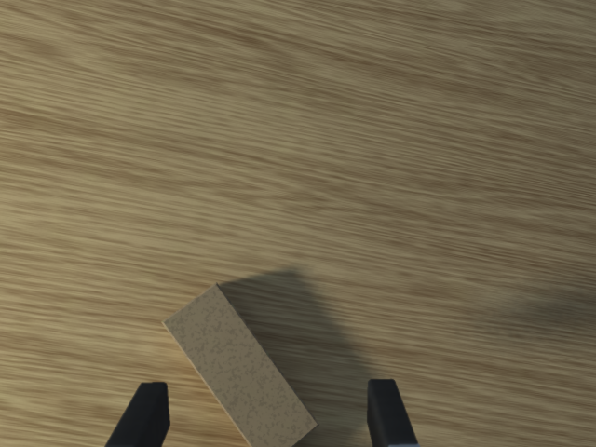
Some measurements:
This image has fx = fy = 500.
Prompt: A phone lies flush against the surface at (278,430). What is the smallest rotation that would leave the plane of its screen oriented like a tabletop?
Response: 0°

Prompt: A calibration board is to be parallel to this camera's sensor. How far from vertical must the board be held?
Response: 77°

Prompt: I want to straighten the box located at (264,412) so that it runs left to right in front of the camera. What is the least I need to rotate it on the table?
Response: 53°

